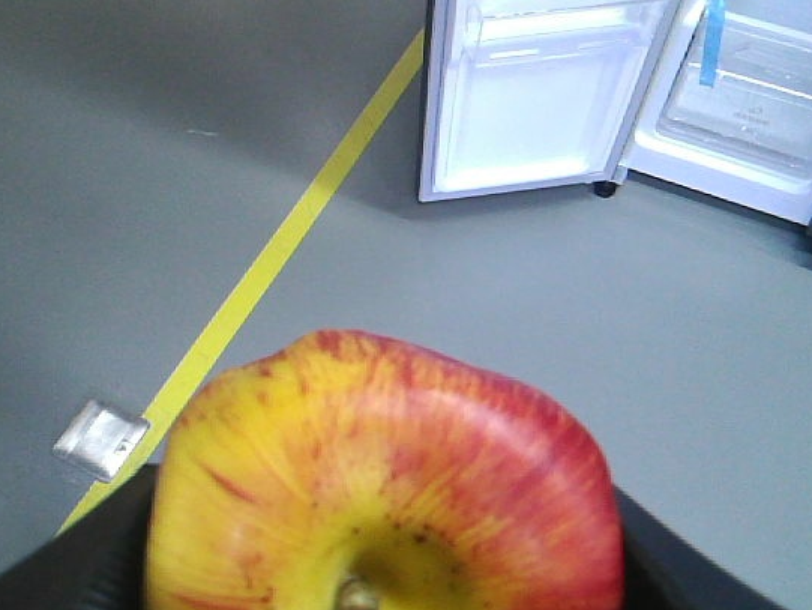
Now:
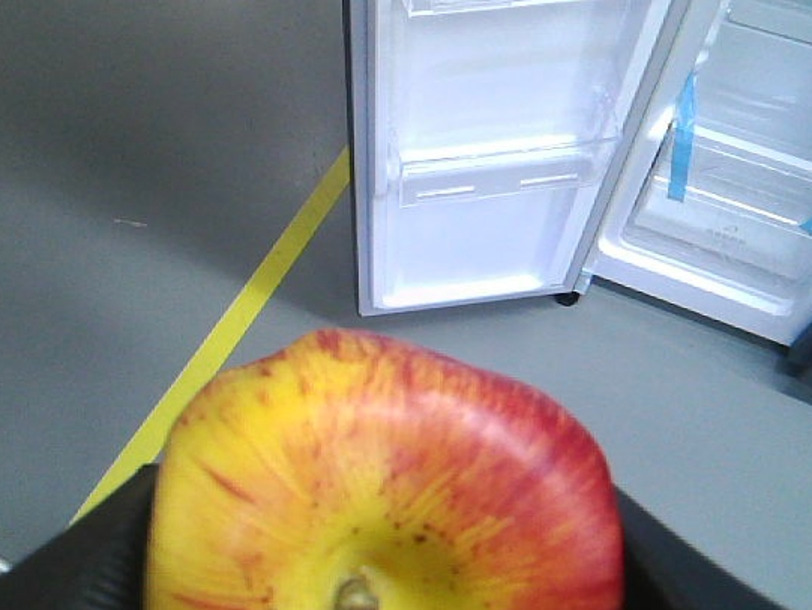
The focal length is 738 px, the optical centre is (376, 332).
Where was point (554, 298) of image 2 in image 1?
[594, 188]
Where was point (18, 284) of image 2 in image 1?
[104, 181]
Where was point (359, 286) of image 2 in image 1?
[422, 168]
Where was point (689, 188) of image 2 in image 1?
[720, 71]
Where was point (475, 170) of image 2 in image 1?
[539, 37]
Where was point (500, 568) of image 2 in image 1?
moved
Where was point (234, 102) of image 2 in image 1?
[289, 27]
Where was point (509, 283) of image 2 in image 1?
[556, 167]
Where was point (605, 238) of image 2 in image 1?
[641, 130]
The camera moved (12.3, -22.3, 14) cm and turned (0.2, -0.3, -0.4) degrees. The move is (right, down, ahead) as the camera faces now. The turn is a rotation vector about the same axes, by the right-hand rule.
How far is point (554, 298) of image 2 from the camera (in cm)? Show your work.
Same point in image 1: (594, 188)
Lens distortion: small
With the camera's turn undone = (594, 188) rotated by (-0.2, 0.3, 0.4) degrees = (599, 192)
Shift in y = 192 − 298 = -106 px
Pixels from centre = 192 − 332 = -140 px
Depth = (focal length × move down − pixels from centre × move ahead) / shift = (738 × (-22.3) − (-140) × 14) / (-106) = (-16457.4 − (-1960)) / (-106) = -14497.4 / (-106) = 136.8 cm
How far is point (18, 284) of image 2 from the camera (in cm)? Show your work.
Same point in image 1: (104, 181)
Lens distortion: small
With the camera's turn undone = (104, 181) rotated by (-0.2, 0.3, 0.4) degrees = (110, 182)
Shift in y = 182 − 284 = -102 px
Pixels from centre = 182 − 332 = -150 px
Depth = (focal length × move down − pixels from centre × move ahead) / shift = (738 × (-22.3) − (-150) × 14) / (-102) = (-16457.4 − (-2100)) / (-102) = -14357.4 / (-102) = 140.8 cm
